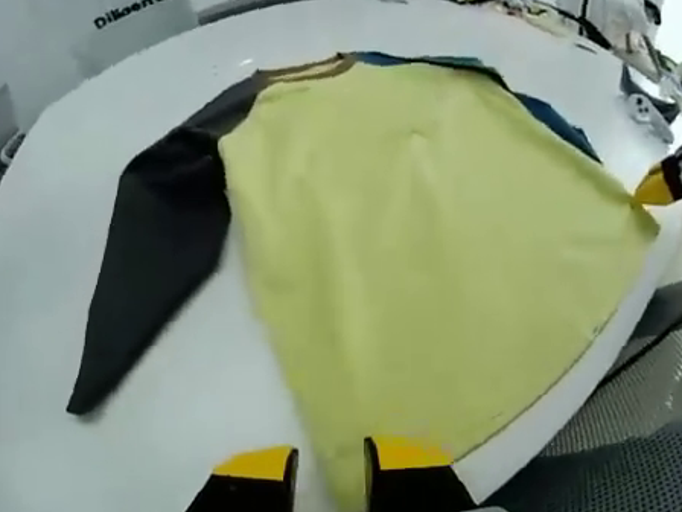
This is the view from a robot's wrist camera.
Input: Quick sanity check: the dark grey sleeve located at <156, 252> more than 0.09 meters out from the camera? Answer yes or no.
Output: Yes
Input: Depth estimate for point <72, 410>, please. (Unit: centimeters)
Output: The distance between the lens and point <72, 410> is 13.1 centimeters.
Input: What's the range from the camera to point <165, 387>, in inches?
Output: Point <165, 387> is at a depth of 5.8 inches.
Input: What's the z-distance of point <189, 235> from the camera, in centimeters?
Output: Point <189, 235> has a depth from the camera of 20.9 centimeters.
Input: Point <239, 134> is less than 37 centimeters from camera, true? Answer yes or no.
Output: Yes
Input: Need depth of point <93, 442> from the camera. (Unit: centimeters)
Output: The distance from the camera to point <93, 442> is 12.4 centimeters.
